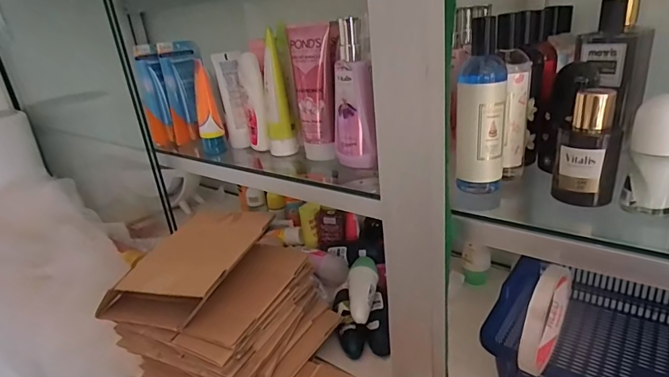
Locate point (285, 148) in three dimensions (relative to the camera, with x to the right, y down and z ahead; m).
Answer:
(-0.064, -0.053, 0.558)

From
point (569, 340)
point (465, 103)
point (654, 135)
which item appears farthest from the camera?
point (569, 340)

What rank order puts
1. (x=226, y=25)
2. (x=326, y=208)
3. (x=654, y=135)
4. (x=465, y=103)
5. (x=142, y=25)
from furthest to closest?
(x=226, y=25) → (x=142, y=25) → (x=326, y=208) → (x=465, y=103) → (x=654, y=135)

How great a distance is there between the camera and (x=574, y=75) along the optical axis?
0.39 metres

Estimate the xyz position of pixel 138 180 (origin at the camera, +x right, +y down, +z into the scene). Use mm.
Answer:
(-455, -18, 982)

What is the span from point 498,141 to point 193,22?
1187mm

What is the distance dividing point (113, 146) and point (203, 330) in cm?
63.0

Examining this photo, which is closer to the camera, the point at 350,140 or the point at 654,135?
the point at 654,135

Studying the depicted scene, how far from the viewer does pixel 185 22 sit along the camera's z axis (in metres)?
1.28

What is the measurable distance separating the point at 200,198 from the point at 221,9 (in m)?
0.61

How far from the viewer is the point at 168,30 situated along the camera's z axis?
1.27 meters

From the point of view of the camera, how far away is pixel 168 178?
998 millimetres

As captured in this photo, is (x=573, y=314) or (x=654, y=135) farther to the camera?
(x=573, y=314)

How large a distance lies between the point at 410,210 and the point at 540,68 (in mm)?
191

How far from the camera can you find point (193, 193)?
1092mm

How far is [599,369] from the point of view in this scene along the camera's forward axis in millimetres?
489

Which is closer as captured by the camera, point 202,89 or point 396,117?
point 396,117

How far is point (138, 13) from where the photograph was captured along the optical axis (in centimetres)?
118.5

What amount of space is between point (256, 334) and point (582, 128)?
38.2 centimetres

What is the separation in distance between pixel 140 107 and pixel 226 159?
0.17 metres

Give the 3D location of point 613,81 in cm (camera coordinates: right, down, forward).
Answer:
(28.0, -10.7, 42.1)

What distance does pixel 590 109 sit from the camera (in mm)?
329

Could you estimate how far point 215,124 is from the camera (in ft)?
1.94
